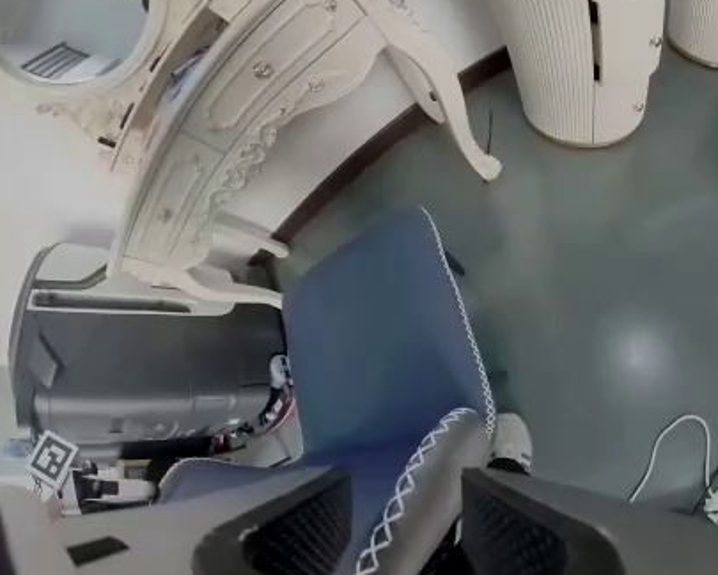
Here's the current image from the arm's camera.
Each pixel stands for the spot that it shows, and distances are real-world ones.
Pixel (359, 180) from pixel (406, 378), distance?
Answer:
~105.5 cm
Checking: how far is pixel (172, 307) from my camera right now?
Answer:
~92.3 cm
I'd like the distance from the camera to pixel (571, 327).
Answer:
~57.3 cm
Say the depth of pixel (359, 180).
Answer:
~122.6 cm
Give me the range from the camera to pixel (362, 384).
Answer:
~42.9 cm
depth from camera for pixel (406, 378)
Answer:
~38.0 cm
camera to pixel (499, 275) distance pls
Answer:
~73.9 cm
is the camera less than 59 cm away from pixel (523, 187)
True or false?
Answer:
False
